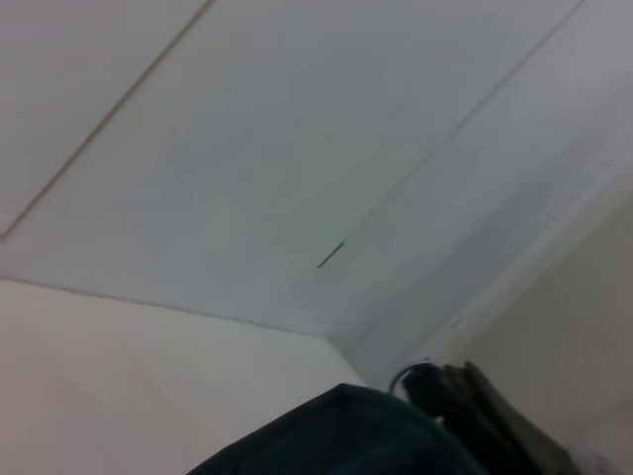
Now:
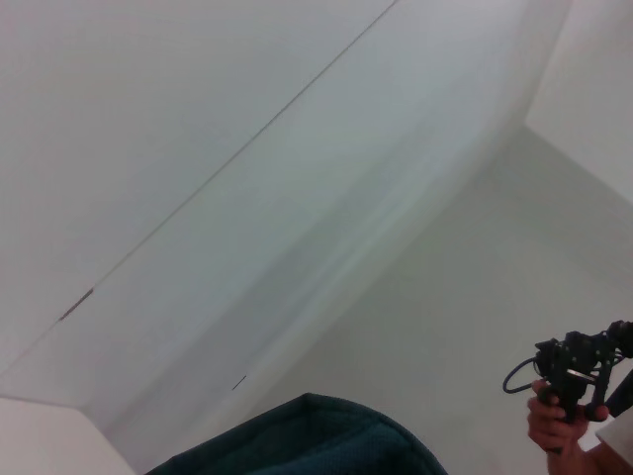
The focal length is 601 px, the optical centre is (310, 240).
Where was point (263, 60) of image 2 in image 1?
[507, 26]
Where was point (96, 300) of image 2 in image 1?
[345, 251]
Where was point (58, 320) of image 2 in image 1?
[316, 268]
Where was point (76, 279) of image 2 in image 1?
[332, 235]
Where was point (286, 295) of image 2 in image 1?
[509, 241]
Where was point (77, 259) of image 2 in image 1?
[334, 219]
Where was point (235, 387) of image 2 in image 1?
[454, 325]
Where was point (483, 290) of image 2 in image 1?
out of view
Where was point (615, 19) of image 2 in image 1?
out of view
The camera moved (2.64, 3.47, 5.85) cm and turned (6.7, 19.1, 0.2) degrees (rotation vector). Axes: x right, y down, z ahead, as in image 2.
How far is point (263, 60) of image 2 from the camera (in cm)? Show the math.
Match in image 1: (507, 26)
Lens distortion: small
Without the rotation = (507, 26) rotated by (-6.7, -19.1, -0.2) degrees = (296, 111)
Parallax in y = 111 - 60 = 51 px
Pixels from centre = 111 - 240 = -129 px
Depth = (focal length * move down - pixels from centre * move ahead) / parallax = (601 * 3.47 - (-129) * 5.85) / 51 = (2085.47 - (-754.65)) / 51 = 2840.12 / 51 = 55.7 cm
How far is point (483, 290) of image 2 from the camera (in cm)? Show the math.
Match in image 1: out of view, so can't triangulate
Depth ≈ 162.3 cm
